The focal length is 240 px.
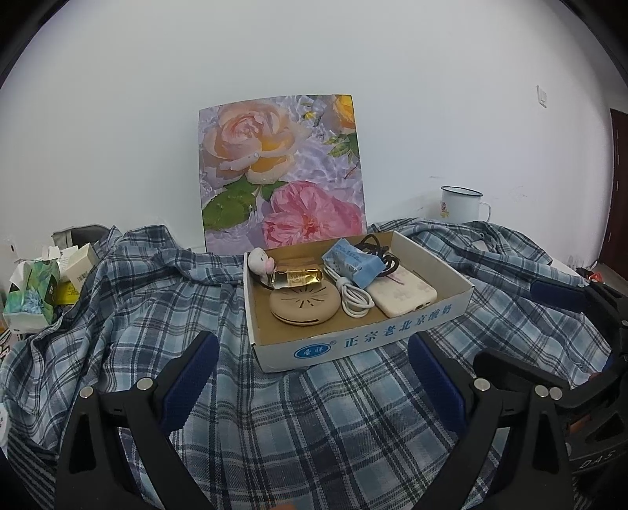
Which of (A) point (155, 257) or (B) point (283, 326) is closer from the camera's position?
(B) point (283, 326)

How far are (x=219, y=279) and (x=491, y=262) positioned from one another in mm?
414

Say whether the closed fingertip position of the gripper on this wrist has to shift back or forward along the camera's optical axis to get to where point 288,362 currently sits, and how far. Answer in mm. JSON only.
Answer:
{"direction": "forward", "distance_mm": 62}

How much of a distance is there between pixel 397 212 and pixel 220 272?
446 millimetres

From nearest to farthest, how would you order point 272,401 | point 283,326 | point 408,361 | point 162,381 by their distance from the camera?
point 162,381 → point 272,401 → point 408,361 → point 283,326

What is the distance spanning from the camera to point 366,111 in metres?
0.453

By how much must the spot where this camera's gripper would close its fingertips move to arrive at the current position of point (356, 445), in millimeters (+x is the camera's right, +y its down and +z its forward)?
(30, 93, 3)

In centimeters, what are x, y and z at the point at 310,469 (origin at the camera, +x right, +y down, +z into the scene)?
(-0.2, 13.8, 11.9)

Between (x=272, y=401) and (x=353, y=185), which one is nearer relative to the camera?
(x=272, y=401)

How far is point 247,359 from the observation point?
20.6 centimetres

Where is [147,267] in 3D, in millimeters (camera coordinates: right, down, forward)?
(-267, 4, 321)

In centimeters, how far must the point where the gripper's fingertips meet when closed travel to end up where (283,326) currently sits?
12.8

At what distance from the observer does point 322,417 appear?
158 mm

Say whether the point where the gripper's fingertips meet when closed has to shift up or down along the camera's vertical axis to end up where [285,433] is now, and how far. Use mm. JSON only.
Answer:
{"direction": "down", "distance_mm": 90}

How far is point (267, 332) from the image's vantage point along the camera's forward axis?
0.801 feet

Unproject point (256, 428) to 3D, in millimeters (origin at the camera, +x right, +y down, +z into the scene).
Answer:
(-44, 124, 149)

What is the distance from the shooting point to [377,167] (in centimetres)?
51.6

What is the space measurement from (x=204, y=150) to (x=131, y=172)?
199 millimetres

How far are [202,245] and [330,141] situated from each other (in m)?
0.352

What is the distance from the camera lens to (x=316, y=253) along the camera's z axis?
35.9cm

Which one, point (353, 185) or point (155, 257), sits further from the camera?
point (353, 185)

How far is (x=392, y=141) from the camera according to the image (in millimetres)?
494

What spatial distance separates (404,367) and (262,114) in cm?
45.0

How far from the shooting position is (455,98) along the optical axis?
46.1 centimetres

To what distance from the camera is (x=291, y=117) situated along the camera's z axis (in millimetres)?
384

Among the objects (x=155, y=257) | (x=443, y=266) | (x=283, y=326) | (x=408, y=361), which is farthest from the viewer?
(x=155, y=257)

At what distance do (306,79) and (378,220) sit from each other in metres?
0.374
